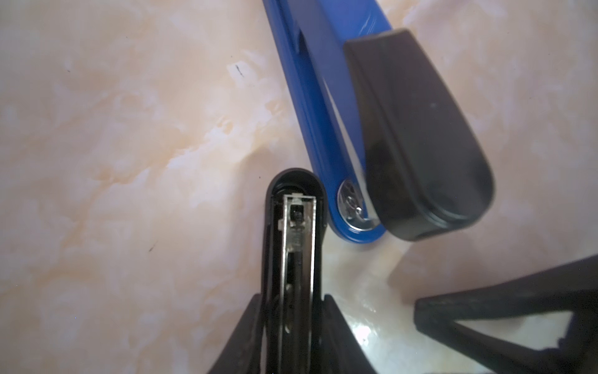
camera range to the spot at pixel x=511, y=160: 13.8 cm
estimated depth of the spot at pixel x=413, y=76: 6.5 cm
camera-to-spot at pixel x=374, y=300 distance: 11.4 cm
the spot at pixel x=273, y=100 distance from lens: 12.1 cm
farther item, the spot at pixel x=68, y=256 vs the spot at pixel x=502, y=32: the spot at pixel x=502, y=32
3D distance between the spot at pixel x=273, y=100 and the spot at pixel x=68, y=256: 12.4 cm
direct distance the spot at pixel x=511, y=160–the spot at pixel x=502, y=32: 8.8 cm
